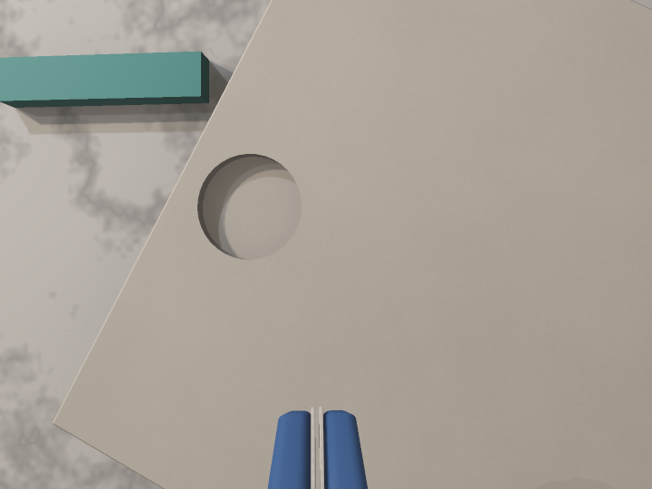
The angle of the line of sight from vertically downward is 5 degrees.
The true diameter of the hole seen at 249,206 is 26 mm.
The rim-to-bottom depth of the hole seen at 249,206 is 4 mm.
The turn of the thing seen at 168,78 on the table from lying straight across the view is 0 degrees.
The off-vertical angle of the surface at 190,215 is 90 degrees.
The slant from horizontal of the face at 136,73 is 0 degrees.
